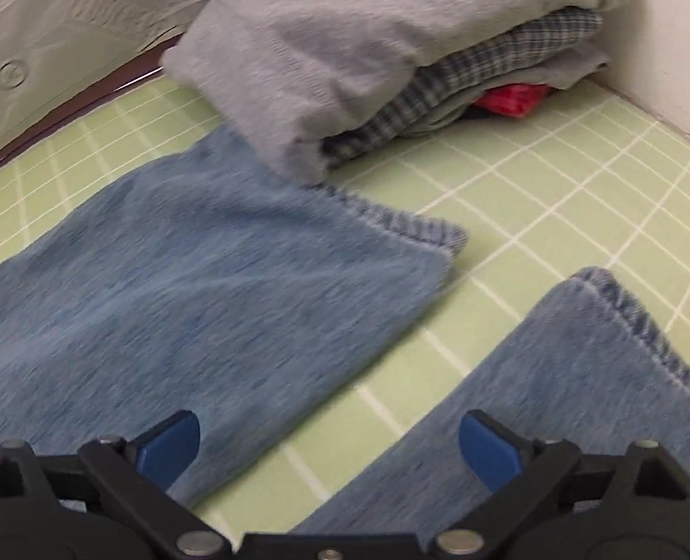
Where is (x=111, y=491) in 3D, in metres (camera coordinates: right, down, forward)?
(-0.041, 0.037, 0.063)

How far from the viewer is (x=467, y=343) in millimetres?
182

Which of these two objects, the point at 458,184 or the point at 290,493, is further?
the point at 458,184

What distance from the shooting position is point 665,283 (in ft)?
0.643

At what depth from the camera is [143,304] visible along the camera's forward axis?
18.1 cm

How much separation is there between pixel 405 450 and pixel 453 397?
0.092 ft

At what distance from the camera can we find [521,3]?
208 mm

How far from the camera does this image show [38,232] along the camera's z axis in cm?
25.5

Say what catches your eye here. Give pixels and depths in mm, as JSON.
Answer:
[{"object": "green gridded counter", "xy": [593, 179], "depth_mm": 251}]

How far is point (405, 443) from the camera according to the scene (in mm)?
148

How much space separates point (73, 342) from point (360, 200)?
15.1 cm

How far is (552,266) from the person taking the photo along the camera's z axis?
207mm

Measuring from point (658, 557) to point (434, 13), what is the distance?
243mm

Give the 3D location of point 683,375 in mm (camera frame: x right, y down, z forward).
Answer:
(150, 39, 150)

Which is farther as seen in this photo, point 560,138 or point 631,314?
point 560,138

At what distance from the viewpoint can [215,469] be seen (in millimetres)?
148

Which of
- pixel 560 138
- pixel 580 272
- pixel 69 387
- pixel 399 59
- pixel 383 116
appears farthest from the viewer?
pixel 560 138

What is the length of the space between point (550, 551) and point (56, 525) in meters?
0.072
